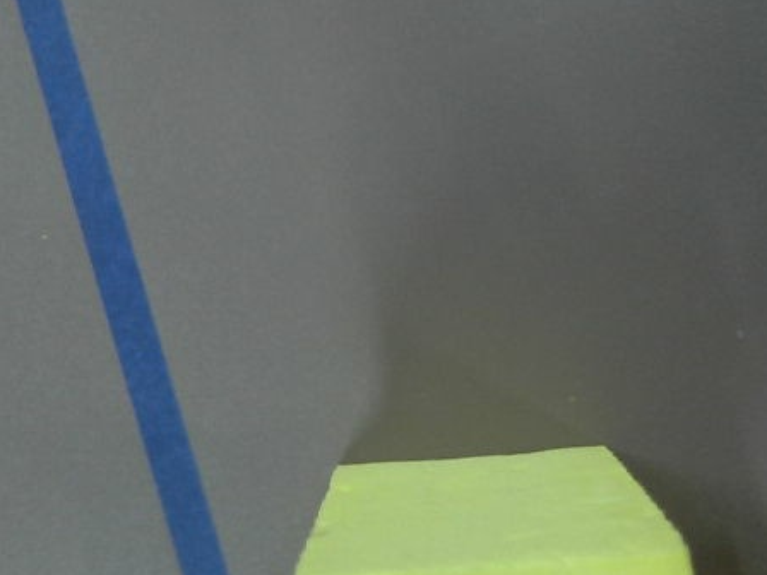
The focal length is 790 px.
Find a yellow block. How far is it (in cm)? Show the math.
Position in the image: (497, 526)
Endpoints: (315, 521), (670, 521)
Apparent size = 670 - 315 = 355 px
Physical size: about 6.1 cm
Depth = focal length * physical size / apparent size = 790 * 6.1 / 355 = 13.6 cm
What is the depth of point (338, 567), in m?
0.119
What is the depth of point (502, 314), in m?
0.184
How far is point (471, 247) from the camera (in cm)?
18.5
